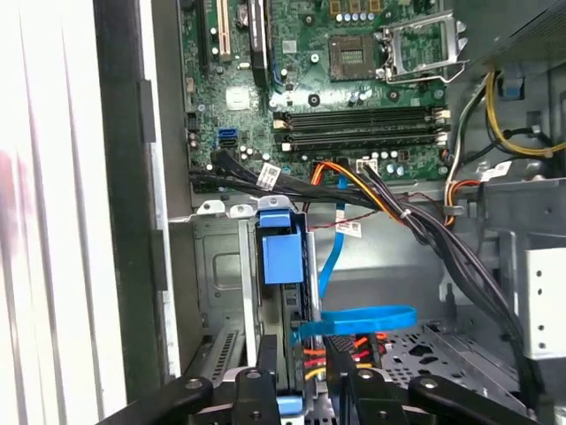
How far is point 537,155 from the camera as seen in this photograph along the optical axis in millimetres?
290

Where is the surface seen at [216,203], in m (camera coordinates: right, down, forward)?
(-0.035, -0.007, 0.189)

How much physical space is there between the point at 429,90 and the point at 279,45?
5.84 inches

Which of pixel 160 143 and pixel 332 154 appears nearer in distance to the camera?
pixel 160 143

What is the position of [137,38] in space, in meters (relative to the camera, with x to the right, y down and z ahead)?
(-0.072, -0.089, 0.174)

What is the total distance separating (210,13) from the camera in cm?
31.8

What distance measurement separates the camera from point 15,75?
0.33m

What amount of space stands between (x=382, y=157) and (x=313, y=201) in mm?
95

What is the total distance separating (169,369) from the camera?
0.600 feet

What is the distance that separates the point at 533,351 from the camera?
19.1 centimetres

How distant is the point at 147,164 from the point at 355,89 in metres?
0.23

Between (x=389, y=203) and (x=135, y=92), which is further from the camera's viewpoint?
(x=389, y=203)

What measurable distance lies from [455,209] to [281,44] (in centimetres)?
21.8

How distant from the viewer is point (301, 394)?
0.636ft

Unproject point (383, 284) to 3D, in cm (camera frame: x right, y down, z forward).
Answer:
(10.3, 6.9, 35.3)

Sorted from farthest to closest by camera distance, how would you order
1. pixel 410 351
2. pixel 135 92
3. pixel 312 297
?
pixel 410 351 > pixel 312 297 > pixel 135 92

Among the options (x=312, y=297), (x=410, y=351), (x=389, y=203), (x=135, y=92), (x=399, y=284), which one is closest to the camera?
(x=135, y=92)

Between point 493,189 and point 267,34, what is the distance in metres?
0.20

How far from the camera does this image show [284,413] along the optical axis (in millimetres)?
194

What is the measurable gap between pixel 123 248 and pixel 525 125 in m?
0.38

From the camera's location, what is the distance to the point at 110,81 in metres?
0.17

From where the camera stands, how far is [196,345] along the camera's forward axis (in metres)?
0.31

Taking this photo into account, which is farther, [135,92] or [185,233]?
[185,233]
